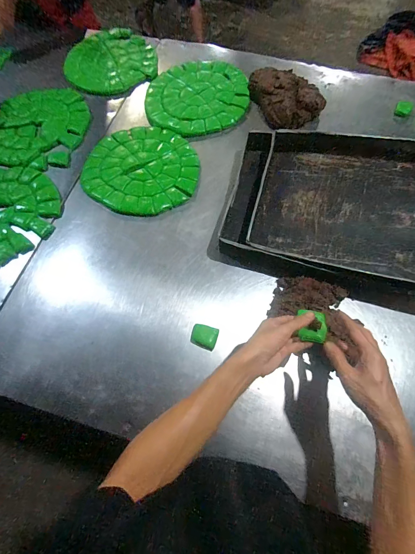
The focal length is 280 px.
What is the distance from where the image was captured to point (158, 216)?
2.412ft

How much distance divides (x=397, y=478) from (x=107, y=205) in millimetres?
775

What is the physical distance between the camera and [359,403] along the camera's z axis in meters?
0.394

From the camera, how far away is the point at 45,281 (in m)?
0.675

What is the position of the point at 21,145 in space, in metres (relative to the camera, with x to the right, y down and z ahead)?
(-0.553, -0.393, 0.847)

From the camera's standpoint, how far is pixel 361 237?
67.9cm

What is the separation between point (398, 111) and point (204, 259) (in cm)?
78.4

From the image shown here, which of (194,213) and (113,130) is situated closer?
(194,213)

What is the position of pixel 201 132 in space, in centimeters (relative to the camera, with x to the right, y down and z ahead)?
(-1.8, -43.3, 85.5)

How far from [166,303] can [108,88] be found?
0.787m

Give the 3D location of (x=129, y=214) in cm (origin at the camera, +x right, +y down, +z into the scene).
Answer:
(-20.3, -16.3, 74.3)

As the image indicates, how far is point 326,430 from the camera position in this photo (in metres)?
0.534

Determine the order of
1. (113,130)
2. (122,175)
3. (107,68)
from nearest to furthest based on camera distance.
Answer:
(122,175) < (113,130) < (107,68)

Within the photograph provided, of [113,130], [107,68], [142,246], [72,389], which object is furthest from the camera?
[107,68]

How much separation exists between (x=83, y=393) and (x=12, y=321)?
0.237 metres

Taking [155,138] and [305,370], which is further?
[155,138]

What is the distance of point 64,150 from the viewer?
83.7cm

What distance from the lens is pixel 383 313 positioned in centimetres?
63.1

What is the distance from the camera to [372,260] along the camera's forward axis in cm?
65.2

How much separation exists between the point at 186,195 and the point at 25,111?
615mm

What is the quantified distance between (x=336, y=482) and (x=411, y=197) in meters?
0.653

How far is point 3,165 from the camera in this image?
0.831 m

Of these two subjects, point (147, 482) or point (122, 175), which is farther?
point (122, 175)
